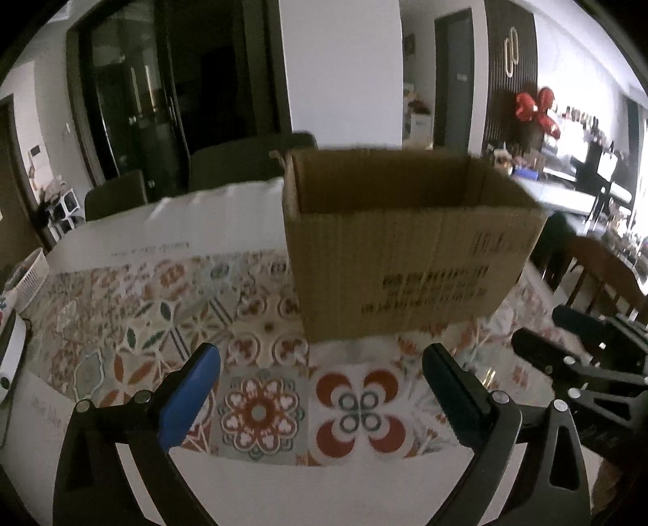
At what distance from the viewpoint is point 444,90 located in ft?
7.36

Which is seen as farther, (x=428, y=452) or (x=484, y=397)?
(x=428, y=452)

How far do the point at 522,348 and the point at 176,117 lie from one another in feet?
5.66

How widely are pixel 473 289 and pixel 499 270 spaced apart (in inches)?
1.31

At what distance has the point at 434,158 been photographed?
256 millimetres

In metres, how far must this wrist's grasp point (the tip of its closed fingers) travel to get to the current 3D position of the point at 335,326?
0.10

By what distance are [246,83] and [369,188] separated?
1.40m

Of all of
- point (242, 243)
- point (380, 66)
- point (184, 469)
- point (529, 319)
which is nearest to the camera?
point (184, 469)

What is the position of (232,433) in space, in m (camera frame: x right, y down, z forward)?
(-0.081, 0.145, 0.185)

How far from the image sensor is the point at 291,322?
276 mm

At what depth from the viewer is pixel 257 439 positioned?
7.12 inches

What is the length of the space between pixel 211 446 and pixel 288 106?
4.438ft

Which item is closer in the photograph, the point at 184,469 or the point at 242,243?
the point at 184,469

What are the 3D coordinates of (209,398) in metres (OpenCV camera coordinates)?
(-0.112, 0.124, 0.210)

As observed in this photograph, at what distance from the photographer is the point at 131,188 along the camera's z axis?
1.983 ft

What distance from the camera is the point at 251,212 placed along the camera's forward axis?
18.80 inches

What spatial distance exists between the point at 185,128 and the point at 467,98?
8.962 feet

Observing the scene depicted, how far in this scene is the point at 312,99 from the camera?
103.6 centimetres

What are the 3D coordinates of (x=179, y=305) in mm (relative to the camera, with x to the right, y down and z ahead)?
(-196, 42, 305)

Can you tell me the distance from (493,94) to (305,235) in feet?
8.51

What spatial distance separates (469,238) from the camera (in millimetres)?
163

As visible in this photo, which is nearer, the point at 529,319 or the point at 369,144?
the point at 529,319

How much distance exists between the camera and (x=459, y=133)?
2243 mm

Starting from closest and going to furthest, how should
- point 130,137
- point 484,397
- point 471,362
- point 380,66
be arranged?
point 484,397 → point 471,362 → point 380,66 → point 130,137

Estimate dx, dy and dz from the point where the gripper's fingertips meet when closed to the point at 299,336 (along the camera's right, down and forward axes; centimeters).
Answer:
(-2.3, 3.1, 13.1)

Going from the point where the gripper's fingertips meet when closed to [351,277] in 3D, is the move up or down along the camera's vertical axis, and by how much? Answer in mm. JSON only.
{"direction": "up", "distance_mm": 33}

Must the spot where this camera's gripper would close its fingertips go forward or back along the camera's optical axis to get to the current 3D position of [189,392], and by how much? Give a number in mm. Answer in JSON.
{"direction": "back", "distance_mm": 52}
